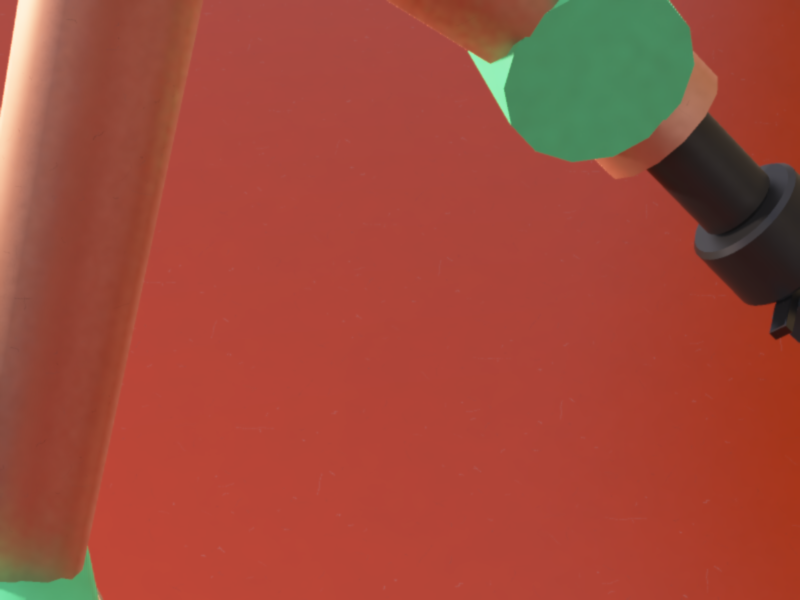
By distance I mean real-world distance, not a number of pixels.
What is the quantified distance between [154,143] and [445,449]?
1.627 metres

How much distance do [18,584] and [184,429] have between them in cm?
151.5

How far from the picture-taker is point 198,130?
2957mm

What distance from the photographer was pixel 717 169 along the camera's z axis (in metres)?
0.970

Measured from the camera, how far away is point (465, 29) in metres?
0.881

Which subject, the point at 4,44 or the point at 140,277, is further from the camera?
the point at 4,44

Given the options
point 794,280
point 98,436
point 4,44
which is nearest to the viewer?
point 98,436

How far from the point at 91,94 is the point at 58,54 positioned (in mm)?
20

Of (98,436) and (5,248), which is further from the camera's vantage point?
(98,436)

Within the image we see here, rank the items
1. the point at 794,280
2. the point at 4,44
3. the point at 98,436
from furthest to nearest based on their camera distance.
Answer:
the point at 4,44, the point at 794,280, the point at 98,436

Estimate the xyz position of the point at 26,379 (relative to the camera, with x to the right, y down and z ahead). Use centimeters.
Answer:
(-15.6, 3.3, 85.3)

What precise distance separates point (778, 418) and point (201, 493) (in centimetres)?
70.3

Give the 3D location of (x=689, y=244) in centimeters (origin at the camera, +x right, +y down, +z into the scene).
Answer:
(39.1, -7.5, 276.0)

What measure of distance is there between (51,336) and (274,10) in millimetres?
2455

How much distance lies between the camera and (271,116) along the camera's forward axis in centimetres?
299.3

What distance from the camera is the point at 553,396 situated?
2.493 m

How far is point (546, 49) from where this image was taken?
2.958 feet

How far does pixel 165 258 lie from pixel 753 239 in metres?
1.794

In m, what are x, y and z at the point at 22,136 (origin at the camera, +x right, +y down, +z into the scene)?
(-0.148, -0.064, 0.798)

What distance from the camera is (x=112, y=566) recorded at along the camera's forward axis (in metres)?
2.238

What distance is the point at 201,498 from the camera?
2.329 meters

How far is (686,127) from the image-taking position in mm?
946
